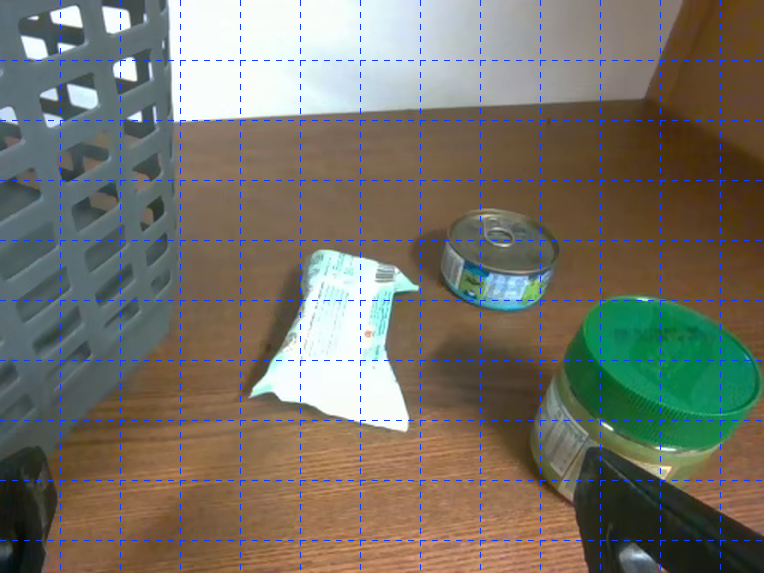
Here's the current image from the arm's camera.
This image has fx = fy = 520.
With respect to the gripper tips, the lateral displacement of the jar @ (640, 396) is 12 centimeters to the right.
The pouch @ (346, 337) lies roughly 19 centimeters from the fingertips.
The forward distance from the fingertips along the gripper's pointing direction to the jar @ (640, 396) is 9 centimeters.
